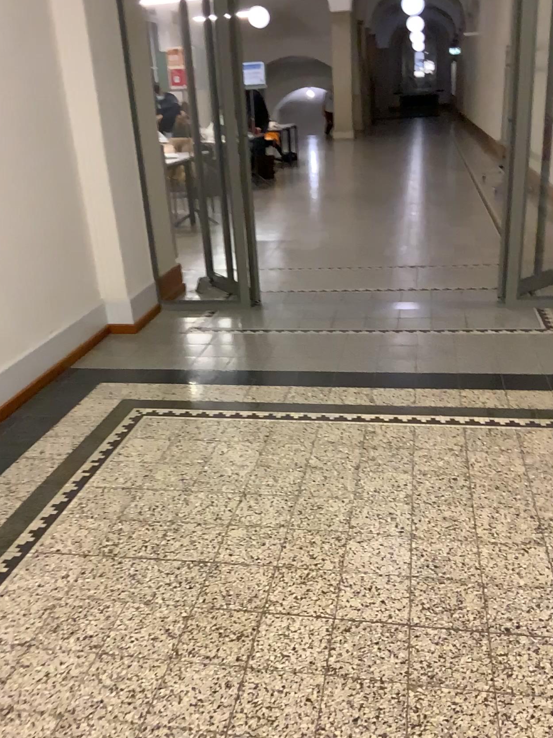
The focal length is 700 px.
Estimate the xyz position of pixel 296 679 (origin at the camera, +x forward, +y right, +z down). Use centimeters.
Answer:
(172, 5, 76)

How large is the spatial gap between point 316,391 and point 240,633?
5.33 feet

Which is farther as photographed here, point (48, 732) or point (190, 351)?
point (190, 351)

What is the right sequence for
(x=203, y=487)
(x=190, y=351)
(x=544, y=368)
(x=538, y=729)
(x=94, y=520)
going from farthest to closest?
(x=190, y=351) > (x=544, y=368) > (x=203, y=487) > (x=94, y=520) > (x=538, y=729)

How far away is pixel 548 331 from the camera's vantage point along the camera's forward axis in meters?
3.94

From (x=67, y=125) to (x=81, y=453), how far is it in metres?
2.09

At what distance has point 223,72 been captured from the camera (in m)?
4.40

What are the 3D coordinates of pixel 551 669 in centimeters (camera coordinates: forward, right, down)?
(170, 67, 73)

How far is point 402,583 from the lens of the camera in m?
2.03

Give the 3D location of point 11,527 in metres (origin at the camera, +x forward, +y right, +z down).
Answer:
(2.43, -0.91, 0.54)

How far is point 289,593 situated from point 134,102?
140 inches

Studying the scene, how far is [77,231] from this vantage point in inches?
166

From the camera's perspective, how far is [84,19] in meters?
3.92

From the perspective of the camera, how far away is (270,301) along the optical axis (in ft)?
15.5

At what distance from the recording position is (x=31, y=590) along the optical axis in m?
2.11

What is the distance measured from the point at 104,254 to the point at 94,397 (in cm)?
120

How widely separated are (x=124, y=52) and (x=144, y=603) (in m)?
3.59

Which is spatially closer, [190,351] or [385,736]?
[385,736]

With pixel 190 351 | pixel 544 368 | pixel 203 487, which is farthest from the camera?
pixel 190 351

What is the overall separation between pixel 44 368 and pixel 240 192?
171cm

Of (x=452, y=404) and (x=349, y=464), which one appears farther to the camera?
(x=452, y=404)

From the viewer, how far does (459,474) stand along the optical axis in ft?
8.49

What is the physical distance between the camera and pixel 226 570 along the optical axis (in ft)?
7.03
